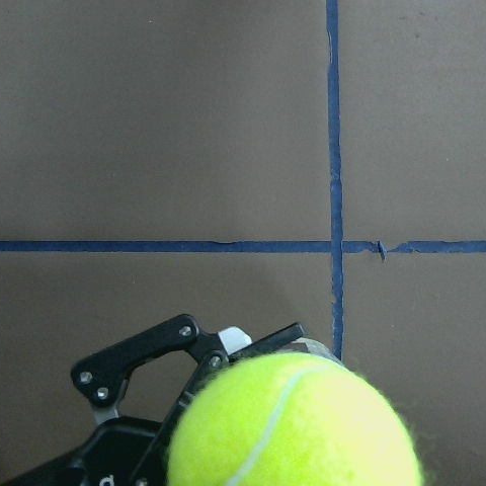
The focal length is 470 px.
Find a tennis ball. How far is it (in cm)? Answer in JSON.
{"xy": [290, 419], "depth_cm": 14.7}
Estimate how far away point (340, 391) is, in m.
0.157
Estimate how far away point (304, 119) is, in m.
0.413
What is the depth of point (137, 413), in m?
0.403
